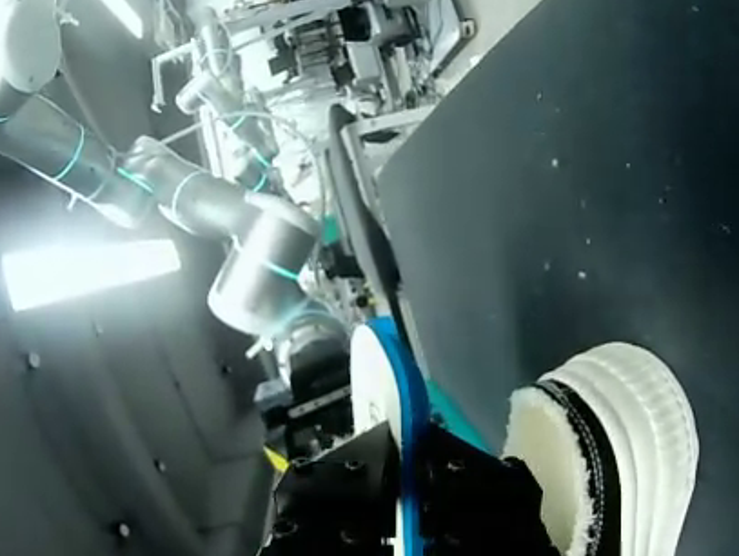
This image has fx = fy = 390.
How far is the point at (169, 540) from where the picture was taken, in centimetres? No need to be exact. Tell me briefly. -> The camera is 245 cm from the point at (169, 540).
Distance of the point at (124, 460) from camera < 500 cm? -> Yes.
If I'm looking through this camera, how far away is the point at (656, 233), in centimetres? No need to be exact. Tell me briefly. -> Looks like 10 cm.
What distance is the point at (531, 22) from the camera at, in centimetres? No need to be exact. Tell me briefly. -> The point at (531, 22) sits about 12 cm away.
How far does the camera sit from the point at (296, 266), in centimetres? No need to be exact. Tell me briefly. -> It's roughly 48 cm from the lens.
